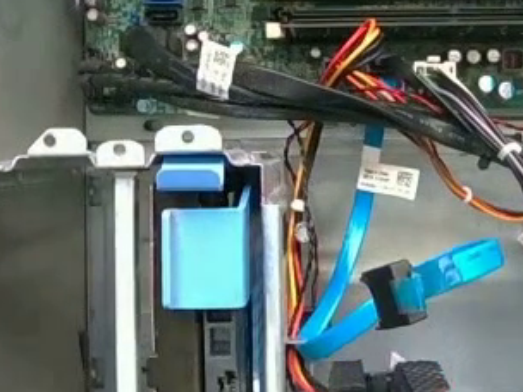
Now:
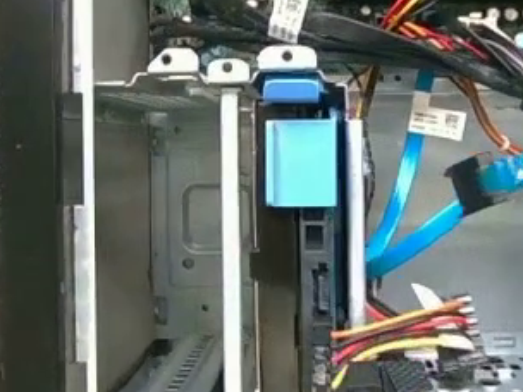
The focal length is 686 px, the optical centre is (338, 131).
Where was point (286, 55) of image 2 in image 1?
[186, 136]
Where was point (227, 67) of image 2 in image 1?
[120, 150]
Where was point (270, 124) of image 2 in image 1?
[168, 215]
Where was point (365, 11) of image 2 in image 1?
[315, 53]
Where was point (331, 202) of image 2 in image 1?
[237, 302]
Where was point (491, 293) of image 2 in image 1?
[455, 352]
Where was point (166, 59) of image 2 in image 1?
[49, 140]
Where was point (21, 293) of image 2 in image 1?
out of view
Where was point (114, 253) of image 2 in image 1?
[30, 326]
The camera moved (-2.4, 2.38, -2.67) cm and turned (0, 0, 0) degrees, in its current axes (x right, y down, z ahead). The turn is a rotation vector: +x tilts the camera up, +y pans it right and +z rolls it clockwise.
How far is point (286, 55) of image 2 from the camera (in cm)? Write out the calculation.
Same point in image 1: (186, 136)
Lens distortion: small
Without the rotation = (186, 136) rotated by (0, 0, 0) degrees = (186, 136)
Parallax in x = 186 − 286 = -100 px
Pixels from centre = 186 − 338 = -152 px
Depth = (focal length × move right − pixels from centre × move ahead) / parallax = (686 × (-2.4) − (-152) × (-2.67)) / (-100) = (-1646.4 − 405.84) / (-100) = -2052.24 / (-100) = 20.5 cm
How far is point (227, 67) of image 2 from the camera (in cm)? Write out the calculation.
Same point in image 1: (120, 150)
Lens distortion: small
Without the rotation = (120, 150) rotated by (0, 0, 0) degrees = (120, 150)
Parallax in x = 120 − 227 = -107 px
Pixels from centre = 120 − 338 = -218 px
Depth = (focal length × move right − pixels from centre × move ahead) / parallax = (686 × (-2.4) − (-218) × (-2.67)) / (-107) = (-1646.4 − 582.06) / (-107) = -2228.46 / (-107) = 20.8 cm
